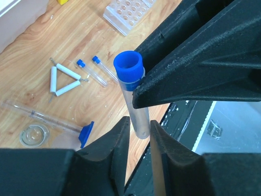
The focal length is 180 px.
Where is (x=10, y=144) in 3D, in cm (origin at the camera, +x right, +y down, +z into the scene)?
(-22.2, 8.6, 33.5)

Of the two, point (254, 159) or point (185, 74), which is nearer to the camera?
point (254, 159)

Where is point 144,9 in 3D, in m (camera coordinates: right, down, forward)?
(0.038, -0.244, 0.484)

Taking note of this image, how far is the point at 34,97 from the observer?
0.361 metres

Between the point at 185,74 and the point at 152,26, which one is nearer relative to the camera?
the point at 185,74

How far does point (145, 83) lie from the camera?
0.078m

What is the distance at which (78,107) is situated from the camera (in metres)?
0.389

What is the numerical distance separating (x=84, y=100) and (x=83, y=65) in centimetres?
7.9

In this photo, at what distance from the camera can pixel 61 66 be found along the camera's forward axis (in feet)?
1.245

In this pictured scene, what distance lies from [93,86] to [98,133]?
0.105m

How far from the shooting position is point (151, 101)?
85 mm

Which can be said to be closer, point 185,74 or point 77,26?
point 185,74

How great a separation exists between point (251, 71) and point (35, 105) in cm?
37.0

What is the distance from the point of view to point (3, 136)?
0.333 meters

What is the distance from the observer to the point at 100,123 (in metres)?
0.400

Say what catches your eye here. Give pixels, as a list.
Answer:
- clear tube rack (128, 14)
- small glass beaker (34, 135)

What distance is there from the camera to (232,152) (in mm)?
527

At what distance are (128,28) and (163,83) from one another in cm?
39.1
